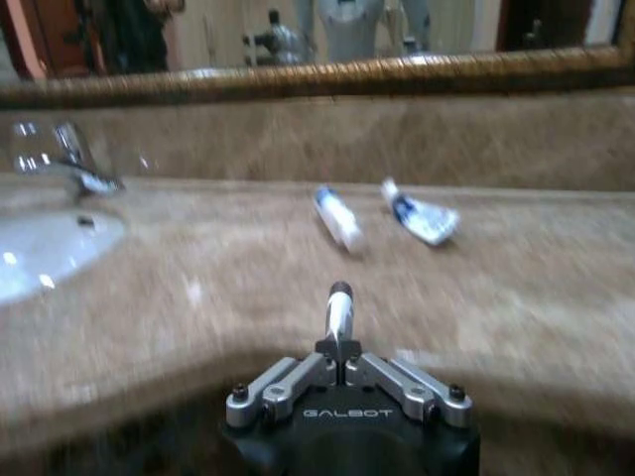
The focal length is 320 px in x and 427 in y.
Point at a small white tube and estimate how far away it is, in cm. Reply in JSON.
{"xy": [338, 218], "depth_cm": 46.0}
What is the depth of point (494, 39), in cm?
52.9
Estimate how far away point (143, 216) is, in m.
0.605
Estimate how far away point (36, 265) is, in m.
0.481
